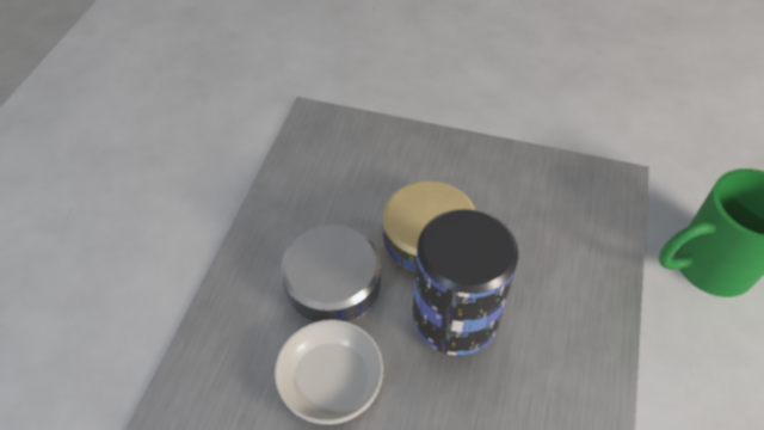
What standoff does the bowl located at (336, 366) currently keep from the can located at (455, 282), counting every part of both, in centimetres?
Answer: 4.0
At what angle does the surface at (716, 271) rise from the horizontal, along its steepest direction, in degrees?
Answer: 89
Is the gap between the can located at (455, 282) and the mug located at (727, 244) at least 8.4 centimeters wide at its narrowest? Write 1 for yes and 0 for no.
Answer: 1
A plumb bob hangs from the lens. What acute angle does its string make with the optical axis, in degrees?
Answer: 37
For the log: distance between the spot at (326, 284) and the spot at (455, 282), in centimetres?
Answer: 13.0
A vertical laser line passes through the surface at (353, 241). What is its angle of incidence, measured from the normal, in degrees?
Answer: 0
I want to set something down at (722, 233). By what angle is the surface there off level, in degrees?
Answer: 90
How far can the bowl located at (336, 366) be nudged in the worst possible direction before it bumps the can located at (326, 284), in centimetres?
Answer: 0.5
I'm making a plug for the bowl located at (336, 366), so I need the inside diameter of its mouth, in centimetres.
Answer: 8.1
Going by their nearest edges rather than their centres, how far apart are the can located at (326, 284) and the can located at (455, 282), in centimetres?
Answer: 3.2
